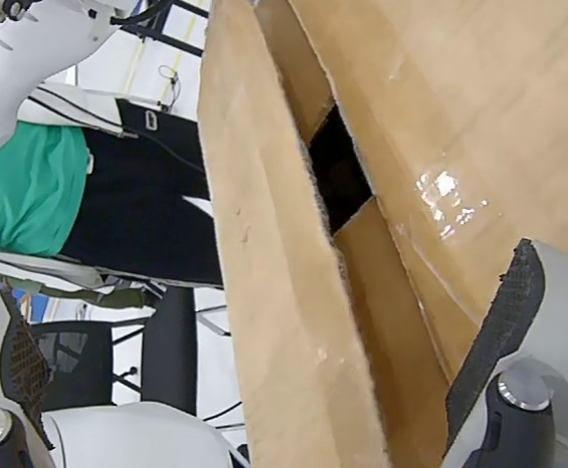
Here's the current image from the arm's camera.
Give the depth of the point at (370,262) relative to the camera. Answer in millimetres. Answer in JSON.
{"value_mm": 191}
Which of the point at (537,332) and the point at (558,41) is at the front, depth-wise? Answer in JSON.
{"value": "point at (537,332)"}
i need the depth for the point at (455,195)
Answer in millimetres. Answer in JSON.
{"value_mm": 151}
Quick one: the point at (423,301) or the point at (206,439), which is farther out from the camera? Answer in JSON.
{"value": "point at (206,439)"}
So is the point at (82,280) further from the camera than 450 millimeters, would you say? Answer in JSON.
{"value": true}
